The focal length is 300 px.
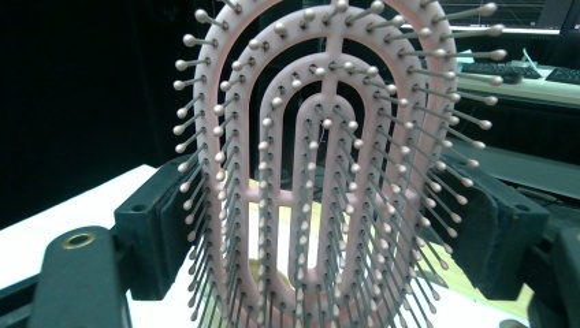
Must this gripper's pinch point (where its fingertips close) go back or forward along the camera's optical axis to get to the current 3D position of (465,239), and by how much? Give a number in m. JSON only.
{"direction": "back", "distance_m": 0.033}

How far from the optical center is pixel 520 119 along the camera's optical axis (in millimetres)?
1370

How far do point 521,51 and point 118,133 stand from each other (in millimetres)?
1760

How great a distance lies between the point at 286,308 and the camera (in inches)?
4.14

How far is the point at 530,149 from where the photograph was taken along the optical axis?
138.4 centimetres

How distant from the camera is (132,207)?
7.0cm

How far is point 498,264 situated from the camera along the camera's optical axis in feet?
0.231

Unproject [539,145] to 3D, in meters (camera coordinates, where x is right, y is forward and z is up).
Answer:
(1.154, 1.361, 0.084)

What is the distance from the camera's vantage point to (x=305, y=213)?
0.094 m

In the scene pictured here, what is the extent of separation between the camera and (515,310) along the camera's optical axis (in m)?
0.323

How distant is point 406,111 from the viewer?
3.41 inches

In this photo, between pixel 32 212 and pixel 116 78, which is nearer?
pixel 32 212

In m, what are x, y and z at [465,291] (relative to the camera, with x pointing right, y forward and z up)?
(0.209, 0.349, -0.152)

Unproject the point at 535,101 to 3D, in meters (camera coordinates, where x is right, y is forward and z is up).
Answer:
(0.694, 0.832, 0.175)

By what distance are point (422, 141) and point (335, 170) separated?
0.088ft

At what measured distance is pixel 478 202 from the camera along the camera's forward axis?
2.96 inches

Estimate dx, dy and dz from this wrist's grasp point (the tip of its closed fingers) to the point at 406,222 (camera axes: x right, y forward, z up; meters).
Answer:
(0.027, -0.021, -0.011)

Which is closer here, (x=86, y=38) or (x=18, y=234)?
(x=18, y=234)

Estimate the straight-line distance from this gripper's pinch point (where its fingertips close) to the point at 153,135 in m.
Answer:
1.447

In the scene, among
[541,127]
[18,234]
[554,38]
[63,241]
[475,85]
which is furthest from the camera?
[541,127]

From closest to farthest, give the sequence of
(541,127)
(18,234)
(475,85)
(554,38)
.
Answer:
1. (18,234)
2. (475,85)
3. (554,38)
4. (541,127)

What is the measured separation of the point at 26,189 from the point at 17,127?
20.5 centimetres

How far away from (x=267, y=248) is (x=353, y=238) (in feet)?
0.095

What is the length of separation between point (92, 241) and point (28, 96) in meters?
1.176

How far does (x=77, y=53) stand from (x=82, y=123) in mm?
243

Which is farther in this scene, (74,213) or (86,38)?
(86,38)

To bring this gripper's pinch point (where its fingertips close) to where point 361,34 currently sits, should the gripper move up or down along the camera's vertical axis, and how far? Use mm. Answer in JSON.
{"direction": "up", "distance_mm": 42}
